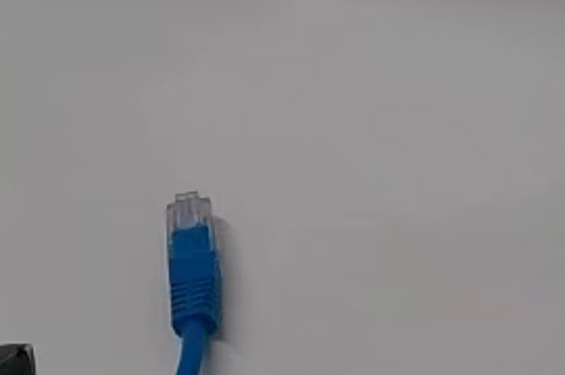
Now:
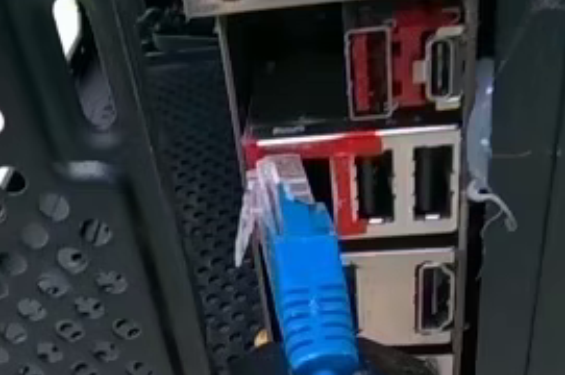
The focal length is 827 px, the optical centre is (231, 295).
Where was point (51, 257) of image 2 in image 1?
out of view
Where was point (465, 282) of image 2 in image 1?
out of view
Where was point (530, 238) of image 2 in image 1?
out of view
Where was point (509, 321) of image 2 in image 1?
out of view
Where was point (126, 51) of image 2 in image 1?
out of view
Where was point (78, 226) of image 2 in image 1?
out of view
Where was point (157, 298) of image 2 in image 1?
out of view
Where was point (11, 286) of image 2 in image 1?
out of view
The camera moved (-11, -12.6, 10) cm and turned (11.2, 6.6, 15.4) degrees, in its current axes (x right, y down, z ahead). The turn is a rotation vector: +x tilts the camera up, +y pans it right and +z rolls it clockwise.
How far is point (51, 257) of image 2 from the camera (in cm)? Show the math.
Same point in image 1: out of view, so can't triangulate
Depth ~ 13.6 cm
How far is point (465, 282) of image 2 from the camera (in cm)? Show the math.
Same point in image 1: out of view, so can't triangulate
Depth ~ 14.0 cm
